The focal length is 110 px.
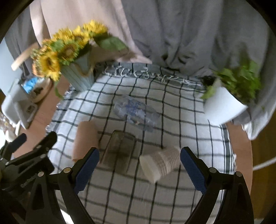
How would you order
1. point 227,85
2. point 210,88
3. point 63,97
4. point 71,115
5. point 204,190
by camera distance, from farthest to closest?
point 63,97 → point 71,115 → point 210,88 → point 227,85 → point 204,190

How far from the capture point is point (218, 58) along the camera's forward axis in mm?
274

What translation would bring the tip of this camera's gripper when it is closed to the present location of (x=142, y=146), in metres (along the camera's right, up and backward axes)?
(0.009, -0.041, -0.157)

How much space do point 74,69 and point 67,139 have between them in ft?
0.767

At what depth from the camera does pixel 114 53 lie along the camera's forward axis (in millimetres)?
405

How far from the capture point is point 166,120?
0.332 metres

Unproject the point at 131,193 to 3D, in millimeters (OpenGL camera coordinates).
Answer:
(-17, -191, -219)

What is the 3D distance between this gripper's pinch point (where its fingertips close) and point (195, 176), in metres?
0.076

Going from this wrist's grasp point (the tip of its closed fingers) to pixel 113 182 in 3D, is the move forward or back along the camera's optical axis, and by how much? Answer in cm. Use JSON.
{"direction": "forward", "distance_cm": 10.3}

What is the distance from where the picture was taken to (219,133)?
0.304 m

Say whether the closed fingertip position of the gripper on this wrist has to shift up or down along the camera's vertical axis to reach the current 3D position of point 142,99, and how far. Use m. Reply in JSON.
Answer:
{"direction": "up", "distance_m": 0.105}

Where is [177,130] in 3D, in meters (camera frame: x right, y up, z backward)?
(0.121, -0.037, -0.314)

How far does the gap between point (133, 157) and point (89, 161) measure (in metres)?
0.198

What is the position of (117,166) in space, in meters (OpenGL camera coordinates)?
(-0.057, -0.124, -0.256)

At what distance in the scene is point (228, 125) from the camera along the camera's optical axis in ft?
1.069

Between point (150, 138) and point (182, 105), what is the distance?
0.177 meters

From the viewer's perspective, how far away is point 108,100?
37.0cm

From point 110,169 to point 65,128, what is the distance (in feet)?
0.703

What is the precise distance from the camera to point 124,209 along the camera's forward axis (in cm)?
19.5

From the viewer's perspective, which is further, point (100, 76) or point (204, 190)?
point (100, 76)

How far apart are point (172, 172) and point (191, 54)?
38.7 centimetres

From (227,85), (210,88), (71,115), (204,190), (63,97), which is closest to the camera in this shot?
(204,190)

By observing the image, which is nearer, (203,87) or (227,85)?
(227,85)

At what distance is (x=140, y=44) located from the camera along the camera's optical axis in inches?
14.75

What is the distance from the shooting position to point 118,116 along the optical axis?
0.334 meters

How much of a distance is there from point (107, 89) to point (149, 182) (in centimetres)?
36.0
